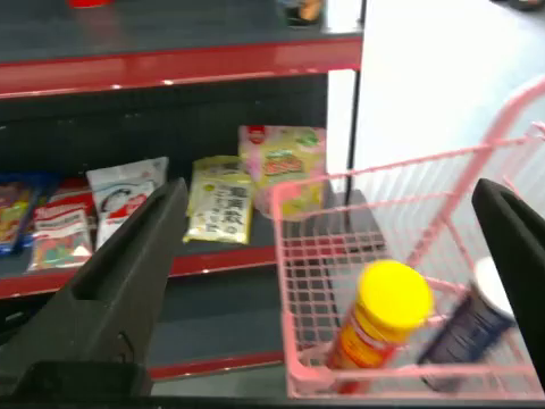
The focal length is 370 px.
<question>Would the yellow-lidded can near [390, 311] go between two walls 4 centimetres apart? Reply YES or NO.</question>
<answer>NO</answer>
